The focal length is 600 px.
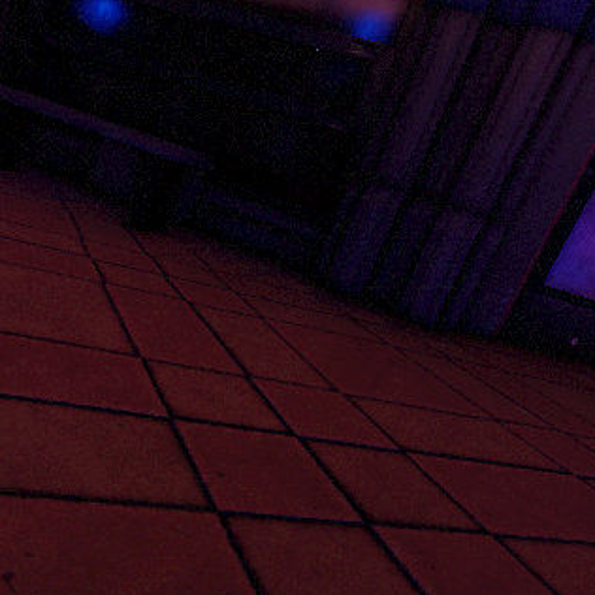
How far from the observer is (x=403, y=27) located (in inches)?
202

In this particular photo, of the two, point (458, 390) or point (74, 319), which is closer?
point (74, 319)

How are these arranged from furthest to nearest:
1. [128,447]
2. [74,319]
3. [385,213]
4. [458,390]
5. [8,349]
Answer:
1. [385,213]
2. [458,390]
3. [74,319]
4. [8,349]
5. [128,447]

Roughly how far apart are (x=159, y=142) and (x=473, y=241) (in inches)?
91.4

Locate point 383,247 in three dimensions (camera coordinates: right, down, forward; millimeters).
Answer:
(596, -343, 4900)

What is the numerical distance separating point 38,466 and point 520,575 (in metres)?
1.28

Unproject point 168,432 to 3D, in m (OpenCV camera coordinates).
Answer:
(-0.37, 0.39, 1.65)

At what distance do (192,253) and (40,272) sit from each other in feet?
5.92

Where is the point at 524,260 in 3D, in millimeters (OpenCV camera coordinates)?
(1649, -228, 5085)

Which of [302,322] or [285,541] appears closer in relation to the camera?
[285,541]

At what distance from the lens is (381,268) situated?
4.93 m

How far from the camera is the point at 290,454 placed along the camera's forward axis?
181cm

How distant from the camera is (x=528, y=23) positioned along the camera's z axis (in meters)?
4.68

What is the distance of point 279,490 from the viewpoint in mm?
1576

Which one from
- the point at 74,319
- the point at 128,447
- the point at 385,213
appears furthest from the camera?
the point at 385,213

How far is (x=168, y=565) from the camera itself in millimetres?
1113

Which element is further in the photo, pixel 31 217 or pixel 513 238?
pixel 513 238

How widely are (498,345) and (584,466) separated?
2331mm

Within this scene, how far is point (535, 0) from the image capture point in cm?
456

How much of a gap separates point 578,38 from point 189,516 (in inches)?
174

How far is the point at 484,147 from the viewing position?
4.71 m

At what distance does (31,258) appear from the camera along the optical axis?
2.80m

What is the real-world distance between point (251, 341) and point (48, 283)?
957 mm
